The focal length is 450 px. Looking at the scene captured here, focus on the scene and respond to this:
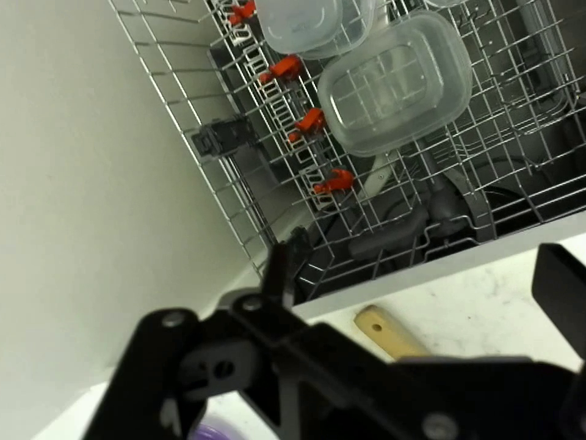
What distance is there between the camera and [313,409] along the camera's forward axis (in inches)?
3.92

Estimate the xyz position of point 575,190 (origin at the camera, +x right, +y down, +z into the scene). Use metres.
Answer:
(0.370, -0.038, 0.558)

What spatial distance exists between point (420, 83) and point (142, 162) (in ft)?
1.394

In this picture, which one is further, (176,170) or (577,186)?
(176,170)

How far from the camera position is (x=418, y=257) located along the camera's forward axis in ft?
2.020

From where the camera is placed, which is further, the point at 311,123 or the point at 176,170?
the point at 176,170

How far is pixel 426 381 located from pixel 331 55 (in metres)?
0.590

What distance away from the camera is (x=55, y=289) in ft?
1.715

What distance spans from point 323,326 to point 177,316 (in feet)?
0.119

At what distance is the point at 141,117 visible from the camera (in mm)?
737

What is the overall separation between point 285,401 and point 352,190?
0.645m

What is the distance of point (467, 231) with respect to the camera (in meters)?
0.605

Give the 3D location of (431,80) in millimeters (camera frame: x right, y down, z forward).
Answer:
(174, -175, 547)

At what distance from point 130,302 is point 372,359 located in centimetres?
55.7

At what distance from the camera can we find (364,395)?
0.252 feet

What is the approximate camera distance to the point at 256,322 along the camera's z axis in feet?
0.359

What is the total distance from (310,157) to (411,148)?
16.3 centimetres

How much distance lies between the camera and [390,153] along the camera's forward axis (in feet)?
2.313

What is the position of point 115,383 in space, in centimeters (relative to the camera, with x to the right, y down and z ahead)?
(-3.5, 3.2, 9.1)

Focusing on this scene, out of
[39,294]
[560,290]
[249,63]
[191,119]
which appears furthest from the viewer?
[249,63]

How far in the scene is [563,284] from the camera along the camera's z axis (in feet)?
0.436

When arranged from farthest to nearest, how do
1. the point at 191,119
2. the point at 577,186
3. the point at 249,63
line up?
the point at 249,63
the point at 191,119
the point at 577,186

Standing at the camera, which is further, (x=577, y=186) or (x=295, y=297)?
(x=295, y=297)
